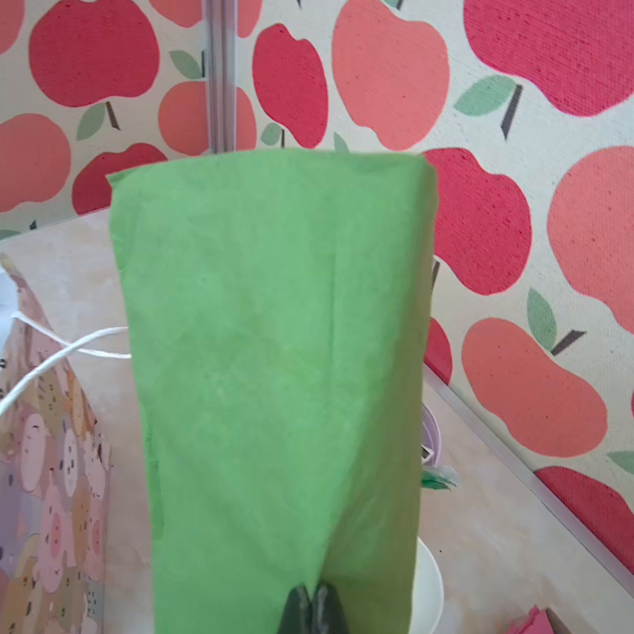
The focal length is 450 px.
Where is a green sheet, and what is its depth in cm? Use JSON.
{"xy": [274, 249], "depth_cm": 9.1}
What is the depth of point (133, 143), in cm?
76.5
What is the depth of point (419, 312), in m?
0.093
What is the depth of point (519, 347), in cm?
53.3
